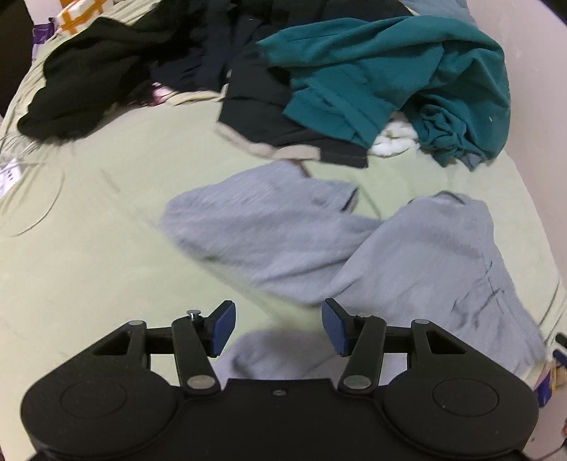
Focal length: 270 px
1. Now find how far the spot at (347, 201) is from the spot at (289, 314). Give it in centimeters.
17 centimeters.
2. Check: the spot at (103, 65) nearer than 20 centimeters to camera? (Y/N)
N.
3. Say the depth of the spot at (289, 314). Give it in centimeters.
34 centimeters.
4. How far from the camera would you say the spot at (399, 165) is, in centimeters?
43 centimeters.
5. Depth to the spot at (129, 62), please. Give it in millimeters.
368 millimeters.
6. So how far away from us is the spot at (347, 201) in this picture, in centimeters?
36 centimeters.
